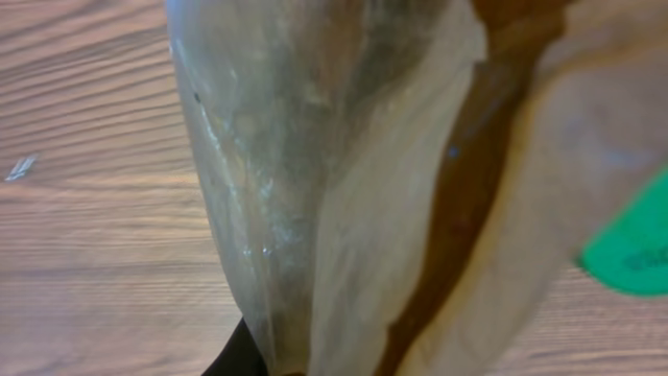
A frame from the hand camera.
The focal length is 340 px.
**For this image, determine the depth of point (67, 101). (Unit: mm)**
240 mm

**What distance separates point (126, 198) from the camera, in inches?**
10.1 in

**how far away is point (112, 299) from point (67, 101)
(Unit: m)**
0.160 m

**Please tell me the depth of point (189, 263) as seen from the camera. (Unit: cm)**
26.5 cm

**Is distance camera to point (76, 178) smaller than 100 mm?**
no

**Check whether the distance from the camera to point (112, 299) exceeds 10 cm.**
yes

